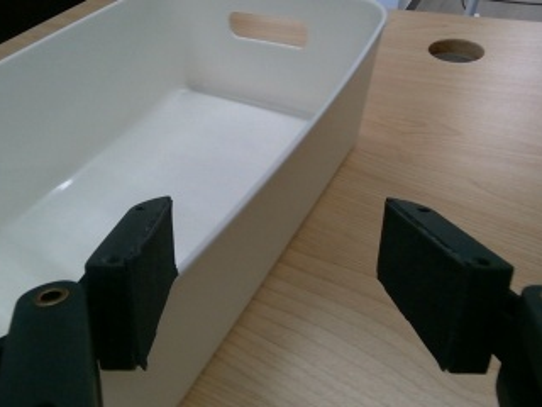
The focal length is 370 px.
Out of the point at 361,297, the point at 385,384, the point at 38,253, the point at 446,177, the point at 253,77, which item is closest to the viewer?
the point at 385,384

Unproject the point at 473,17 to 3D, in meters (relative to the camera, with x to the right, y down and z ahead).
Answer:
(0.221, -0.204, 0.417)

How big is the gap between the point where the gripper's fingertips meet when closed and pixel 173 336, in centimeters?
4.5

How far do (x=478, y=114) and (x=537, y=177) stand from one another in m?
0.07

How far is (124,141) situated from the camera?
305 mm

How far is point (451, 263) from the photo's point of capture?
74mm

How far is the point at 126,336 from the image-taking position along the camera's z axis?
6.8 centimetres

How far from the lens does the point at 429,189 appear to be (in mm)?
252

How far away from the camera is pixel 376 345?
18.5 cm

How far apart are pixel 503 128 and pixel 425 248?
0.26 meters

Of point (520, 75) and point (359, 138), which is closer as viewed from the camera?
point (359, 138)

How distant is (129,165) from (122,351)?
23.9cm

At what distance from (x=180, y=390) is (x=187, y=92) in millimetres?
271

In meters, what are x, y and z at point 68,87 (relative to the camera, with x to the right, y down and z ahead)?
(-0.147, -0.084, 0.256)

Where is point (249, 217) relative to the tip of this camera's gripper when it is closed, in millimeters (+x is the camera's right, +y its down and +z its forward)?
(-9, -1, 23)

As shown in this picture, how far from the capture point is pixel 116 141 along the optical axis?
30.2cm

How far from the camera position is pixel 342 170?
0.27 metres

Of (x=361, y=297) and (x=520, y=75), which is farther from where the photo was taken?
(x=520, y=75)

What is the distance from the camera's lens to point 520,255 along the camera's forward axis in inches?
8.47

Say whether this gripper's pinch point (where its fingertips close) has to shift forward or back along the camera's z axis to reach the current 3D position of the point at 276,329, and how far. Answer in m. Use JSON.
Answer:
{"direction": "forward", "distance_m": 0.079}

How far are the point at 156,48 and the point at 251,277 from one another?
0.763ft

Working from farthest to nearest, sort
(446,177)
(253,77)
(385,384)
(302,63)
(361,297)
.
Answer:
(253,77) → (302,63) → (446,177) → (361,297) → (385,384)

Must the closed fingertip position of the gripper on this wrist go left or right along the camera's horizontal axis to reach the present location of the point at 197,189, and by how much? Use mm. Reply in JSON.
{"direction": "left", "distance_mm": 54}

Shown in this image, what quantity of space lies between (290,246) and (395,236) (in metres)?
0.14

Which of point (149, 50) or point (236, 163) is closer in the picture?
point (236, 163)

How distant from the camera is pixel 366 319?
194 millimetres

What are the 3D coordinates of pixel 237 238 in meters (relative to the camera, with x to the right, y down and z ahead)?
(-0.012, 0.013, 0.136)
